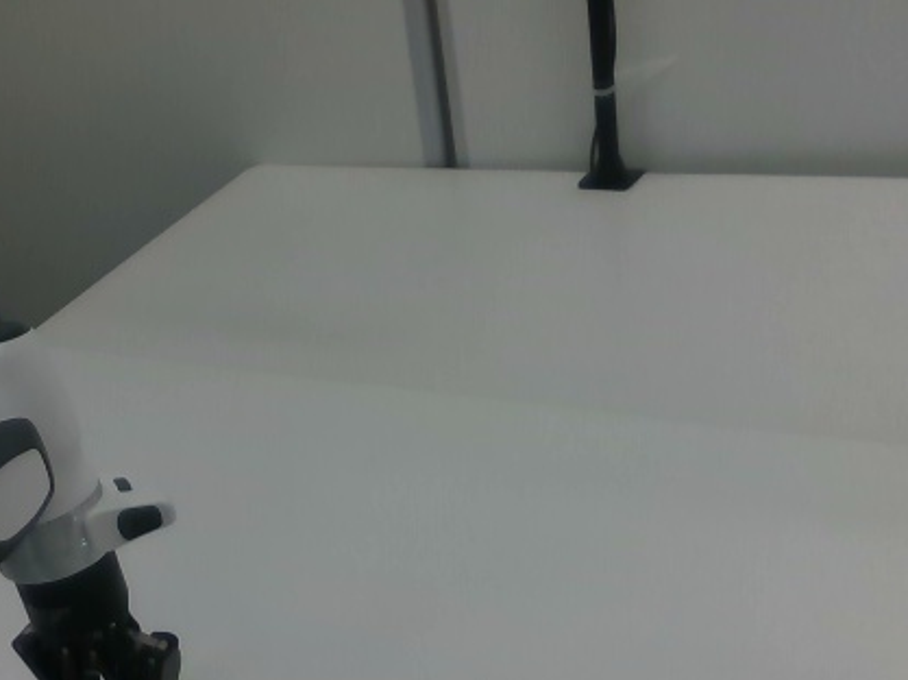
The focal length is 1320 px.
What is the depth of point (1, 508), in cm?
82.4
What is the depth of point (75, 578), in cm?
94.1
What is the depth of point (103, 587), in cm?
95.2
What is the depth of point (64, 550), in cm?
91.5
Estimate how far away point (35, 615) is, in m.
0.954
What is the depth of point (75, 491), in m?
0.911
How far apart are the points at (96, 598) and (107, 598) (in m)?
0.010
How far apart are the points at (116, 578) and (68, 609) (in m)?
0.044
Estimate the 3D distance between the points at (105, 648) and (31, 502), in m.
0.179
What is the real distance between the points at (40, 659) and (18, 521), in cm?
22.2
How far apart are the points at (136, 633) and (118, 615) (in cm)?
2.2
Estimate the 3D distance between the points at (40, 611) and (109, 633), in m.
0.055
